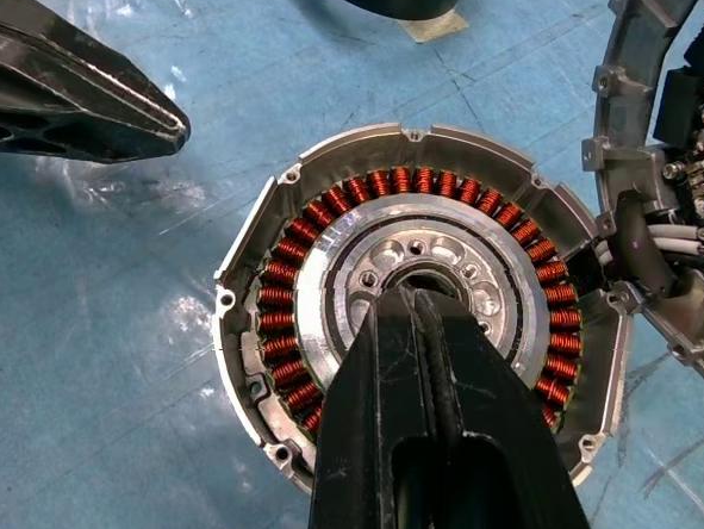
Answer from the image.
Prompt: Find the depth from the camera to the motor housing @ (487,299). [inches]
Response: Around 4.4 in

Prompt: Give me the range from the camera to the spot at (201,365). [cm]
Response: Around 13.0 cm

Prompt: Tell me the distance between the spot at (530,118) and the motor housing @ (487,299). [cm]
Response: Around 9.1 cm

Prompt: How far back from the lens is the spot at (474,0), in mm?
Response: Around 192 mm

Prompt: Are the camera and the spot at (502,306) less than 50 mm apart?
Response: No

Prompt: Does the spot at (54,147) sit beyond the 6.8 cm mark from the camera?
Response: Yes

